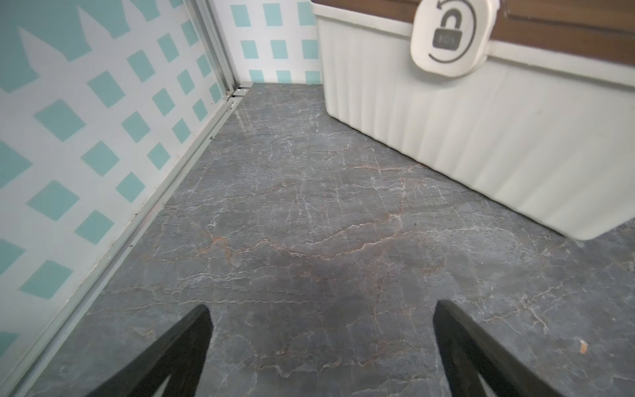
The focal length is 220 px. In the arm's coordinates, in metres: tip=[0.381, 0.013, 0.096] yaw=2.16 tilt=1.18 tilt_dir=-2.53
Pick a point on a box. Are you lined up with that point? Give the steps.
Box: pixel (447, 120)
Going straight down, the gripper lands at: (327, 351)
Offset right in the picture ≈ 0.111 m
Offset up in the picture ≈ 0.150 m
Picture right, in the arm's axes = (cos(yaw), sin(yaw)) = (cos(2.16), sin(2.16)) = (-0.556, 0.831)
Picture up, in the arm's axes = (-sin(yaw), cos(yaw)) = (-0.831, -0.556)
Move = offset right × picture right + offset up × picture up = 0.111 × (-0.556, 0.831) + 0.150 × (-0.831, -0.556) = (-0.186, 0.009) m
New position = tip + move = (0.381, 0.013) + (-0.186, 0.009) = (0.195, 0.022) m
Distance to move = √((-0.186)² + 0.009²) = 0.186 m
Lined up (within 0.02 m)? 0.186 ≥ 0.02, so no
